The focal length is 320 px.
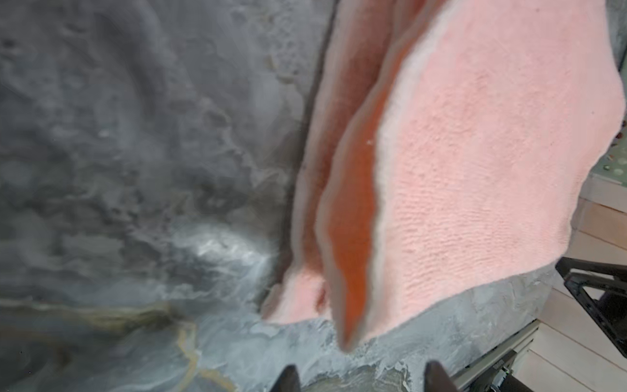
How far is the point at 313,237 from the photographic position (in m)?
0.117

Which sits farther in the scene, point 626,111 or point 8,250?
point 626,111

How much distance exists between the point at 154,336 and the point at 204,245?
0.089 feet

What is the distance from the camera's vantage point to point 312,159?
10.7cm

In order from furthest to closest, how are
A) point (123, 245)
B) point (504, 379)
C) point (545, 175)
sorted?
point (504, 379)
point (545, 175)
point (123, 245)

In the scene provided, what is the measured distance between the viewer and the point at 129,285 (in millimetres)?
88

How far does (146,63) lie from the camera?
7.4cm

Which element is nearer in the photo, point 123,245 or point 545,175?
point 123,245

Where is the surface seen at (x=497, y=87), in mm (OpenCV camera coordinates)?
(73, -40, 118)

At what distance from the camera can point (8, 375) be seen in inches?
3.14

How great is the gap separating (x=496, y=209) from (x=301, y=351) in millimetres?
113

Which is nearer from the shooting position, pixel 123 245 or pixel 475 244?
pixel 123 245

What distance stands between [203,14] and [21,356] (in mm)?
80

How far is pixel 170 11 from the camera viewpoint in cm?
7.3

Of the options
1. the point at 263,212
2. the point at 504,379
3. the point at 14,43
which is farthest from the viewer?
the point at 504,379

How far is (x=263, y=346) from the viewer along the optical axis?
0.412 ft

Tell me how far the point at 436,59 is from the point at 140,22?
76mm

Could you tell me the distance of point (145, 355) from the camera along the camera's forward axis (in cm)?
9.8

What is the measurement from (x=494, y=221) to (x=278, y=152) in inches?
4.76

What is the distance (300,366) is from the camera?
145mm

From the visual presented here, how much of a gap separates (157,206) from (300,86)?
0.048 metres

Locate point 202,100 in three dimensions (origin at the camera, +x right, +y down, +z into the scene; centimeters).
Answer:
(-2.6, -2.1, 8.2)

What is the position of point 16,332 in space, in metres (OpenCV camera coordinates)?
(-0.061, 0.027, 0.078)
